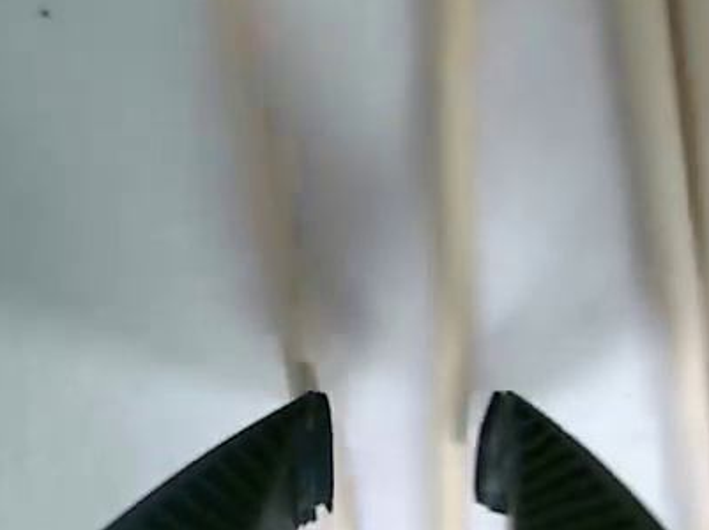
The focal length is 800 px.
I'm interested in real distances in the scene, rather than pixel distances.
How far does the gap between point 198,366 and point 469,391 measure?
0.05m

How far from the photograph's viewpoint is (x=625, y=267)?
0.414 feet

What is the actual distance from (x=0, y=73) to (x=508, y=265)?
82mm

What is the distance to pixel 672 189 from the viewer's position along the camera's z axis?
0.12 metres

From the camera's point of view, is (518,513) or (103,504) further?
(103,504)

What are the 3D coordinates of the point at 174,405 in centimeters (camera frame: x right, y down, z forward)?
(-3.2, 2.5, 13.9)

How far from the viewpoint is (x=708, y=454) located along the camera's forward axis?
137 millimetres

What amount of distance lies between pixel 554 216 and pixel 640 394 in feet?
0.12

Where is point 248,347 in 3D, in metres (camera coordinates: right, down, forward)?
(-0.018, 0.014, 0.135)

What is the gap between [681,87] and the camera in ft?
0.38

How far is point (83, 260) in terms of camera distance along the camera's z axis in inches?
5.13

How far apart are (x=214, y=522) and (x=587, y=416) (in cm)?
6.9

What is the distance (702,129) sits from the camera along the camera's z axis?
4.59 inches

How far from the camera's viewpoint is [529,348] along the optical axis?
0.13 metres

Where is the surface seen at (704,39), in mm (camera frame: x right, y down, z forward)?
(48, -31, 112)

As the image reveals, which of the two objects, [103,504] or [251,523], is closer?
[251,523]

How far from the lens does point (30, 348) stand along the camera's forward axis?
137 millimetres

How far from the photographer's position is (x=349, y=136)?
0.396ft
